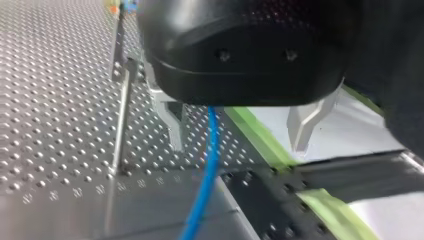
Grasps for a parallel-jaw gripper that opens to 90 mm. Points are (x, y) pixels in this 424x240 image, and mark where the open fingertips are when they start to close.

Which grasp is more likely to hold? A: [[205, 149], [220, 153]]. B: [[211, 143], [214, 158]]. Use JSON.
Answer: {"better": "A", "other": "too_narrow"}

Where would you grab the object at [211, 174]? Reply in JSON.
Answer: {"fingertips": [[202, 147], [223, 152]]}

